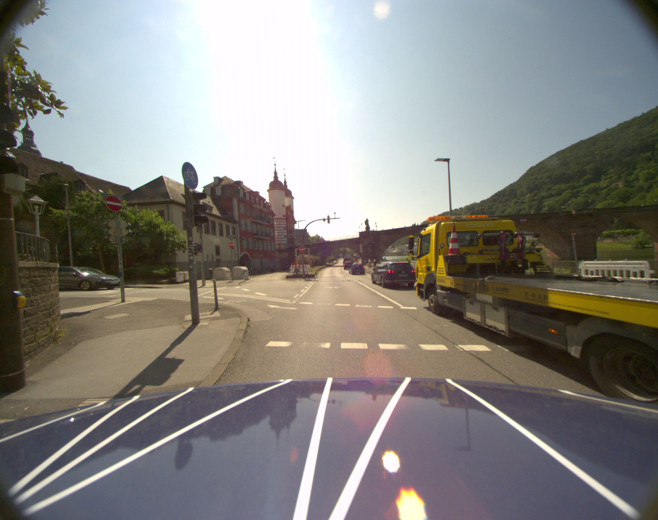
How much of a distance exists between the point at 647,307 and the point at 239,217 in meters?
49.9

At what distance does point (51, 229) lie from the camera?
769 inches

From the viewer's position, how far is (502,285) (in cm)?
510

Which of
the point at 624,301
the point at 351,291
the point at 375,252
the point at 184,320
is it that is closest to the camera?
the point at 624,301

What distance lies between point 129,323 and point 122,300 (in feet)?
18.6

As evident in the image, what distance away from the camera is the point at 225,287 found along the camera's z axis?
17.4m

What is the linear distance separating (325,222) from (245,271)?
34.2 ft

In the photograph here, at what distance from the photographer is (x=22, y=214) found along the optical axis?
19.0 m

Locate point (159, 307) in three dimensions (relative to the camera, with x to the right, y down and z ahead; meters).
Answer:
(-6.35, 1.65, 8.58)

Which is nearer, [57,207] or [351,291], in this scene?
[351,291]

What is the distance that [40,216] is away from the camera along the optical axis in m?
19.6

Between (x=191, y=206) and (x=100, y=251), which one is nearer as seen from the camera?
(x=191, y=206)

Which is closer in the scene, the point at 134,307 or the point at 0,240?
the point at 0,240

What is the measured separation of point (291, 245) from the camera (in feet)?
242

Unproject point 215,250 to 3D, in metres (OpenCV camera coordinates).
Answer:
(-18.37, -1.96, 36.90)

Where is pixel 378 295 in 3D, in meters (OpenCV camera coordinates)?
(2.33, 1.57, 11.08)

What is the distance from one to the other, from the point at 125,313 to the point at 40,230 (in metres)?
20.9

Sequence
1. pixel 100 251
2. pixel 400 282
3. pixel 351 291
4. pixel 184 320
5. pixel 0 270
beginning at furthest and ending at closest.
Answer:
pixel 100 251 → pixel 351 291 → pixel 400 282 → pixel 184 320 → pixel 0 270

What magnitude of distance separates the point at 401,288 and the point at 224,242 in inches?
1376

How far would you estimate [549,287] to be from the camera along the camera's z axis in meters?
4.80

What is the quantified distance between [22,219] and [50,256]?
82.8 ft

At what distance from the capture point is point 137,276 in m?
19.0

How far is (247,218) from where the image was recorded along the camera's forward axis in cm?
4992
